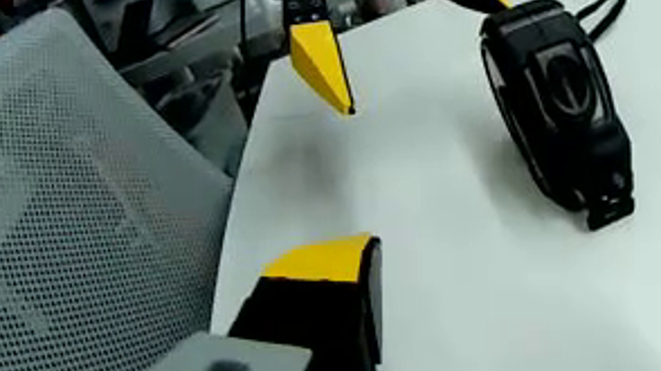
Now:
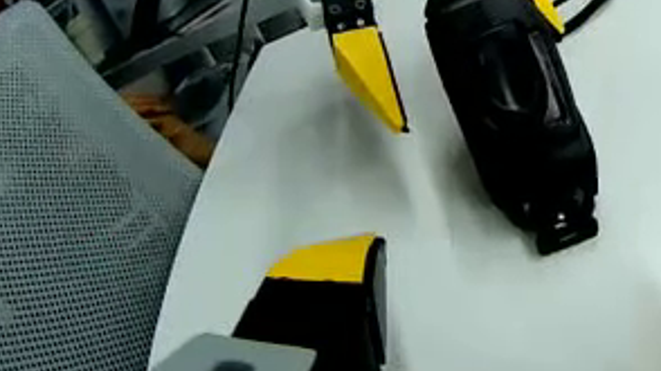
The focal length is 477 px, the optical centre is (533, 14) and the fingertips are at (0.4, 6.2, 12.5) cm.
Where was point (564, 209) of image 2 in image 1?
[607, 193]
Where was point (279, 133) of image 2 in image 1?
[305, 139]
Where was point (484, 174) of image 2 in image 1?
[536, 168]
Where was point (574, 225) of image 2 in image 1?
[619, 204]
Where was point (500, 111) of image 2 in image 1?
[559, 111]
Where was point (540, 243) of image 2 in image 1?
[591, 221]
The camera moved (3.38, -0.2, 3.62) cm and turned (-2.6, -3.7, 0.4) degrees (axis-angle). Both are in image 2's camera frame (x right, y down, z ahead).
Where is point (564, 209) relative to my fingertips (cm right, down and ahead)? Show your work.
Match in image 1: (607, 193)
Lens distortion: small
Corrected for the turn = (607, 193) rotated by (2.6, 3.7, -0.4) degrees = (639, 170)
Parallax in x = 639 - 564 = 75 px
Pixels from centre = 639 - 533 = 106 px
Depth = (focal length * move right - pixels from centre * move ahead) / parallax = (477 * 3.38 - 106 * 3.62) / 75 = (1612.26 - 383.72) / 75 = 1228.54 / 75 = 16.4 cm
Right of the camera ~ 1.1 cm
Down from the camera ~ 7.2 cm
From the fingertips = (right, down, depth) - fingertips = (1.1, 7.2, 16.4) - (0.4, 6.2, 12.5) = (0.7, 1.0, 3.9) cm
Is that point where the fingertips would close? no
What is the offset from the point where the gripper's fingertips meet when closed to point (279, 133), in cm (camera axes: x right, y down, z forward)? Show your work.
Match in image 1: (305, 139)
Lens distortion: too large to triangulate
Estimated depth ~ 29.3 cm
Right of the camera ~ -17.8 cm
Down from the camera ~ 8.4 cm
From the fingertips = (right, down, depth) - fingertips = (-17.8, 8.4, 29.3) - (0.4, 6.2, 12.5) = (-18.2, 2.2, 16.8) cm
Is that point where the fingertips would close? no
